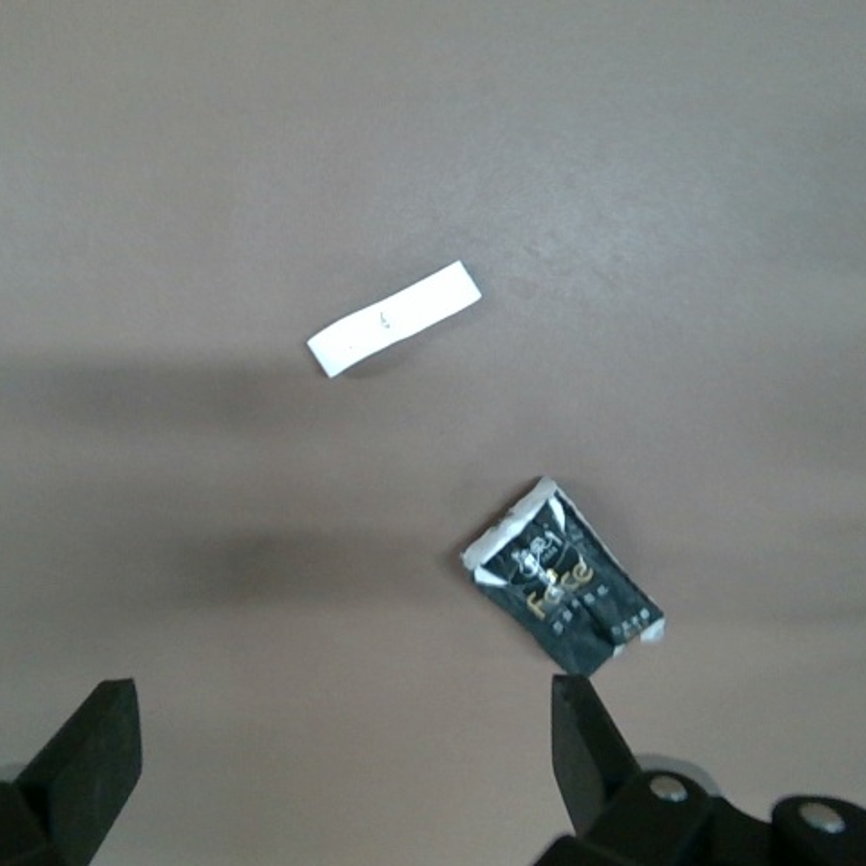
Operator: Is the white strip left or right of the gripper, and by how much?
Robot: right 1.3 centimeters
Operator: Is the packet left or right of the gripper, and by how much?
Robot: right 8.1 centimeters
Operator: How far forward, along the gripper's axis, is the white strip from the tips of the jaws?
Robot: 13.8 centimeters
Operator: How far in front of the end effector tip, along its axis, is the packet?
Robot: 11.6 centimeters
